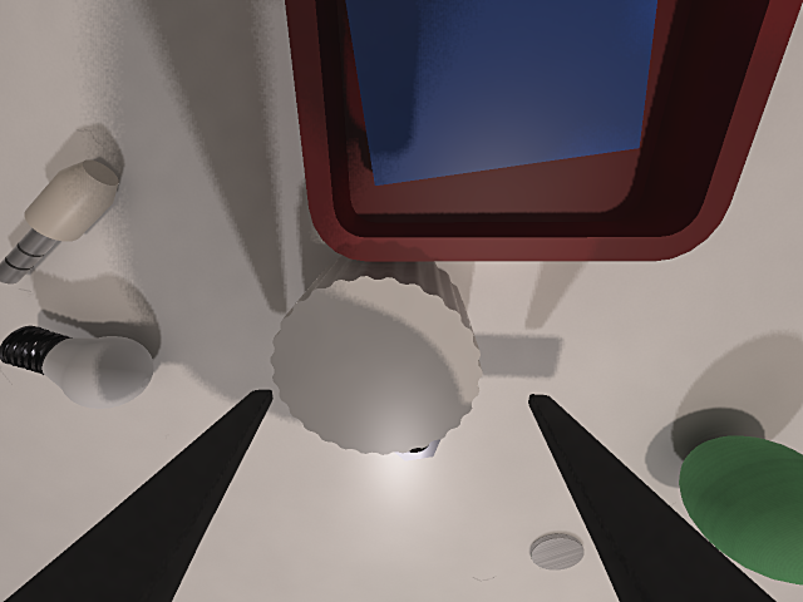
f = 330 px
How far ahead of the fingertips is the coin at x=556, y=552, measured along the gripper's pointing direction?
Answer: 1.1 cm ahead.
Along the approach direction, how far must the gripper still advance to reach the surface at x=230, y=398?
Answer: Roughly 2.0 cm.
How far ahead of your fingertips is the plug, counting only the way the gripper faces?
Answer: I'd say 1.1 cm.
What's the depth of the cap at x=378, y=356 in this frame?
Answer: About 8.6 cm.
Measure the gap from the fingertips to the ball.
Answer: approx 11.2 cm
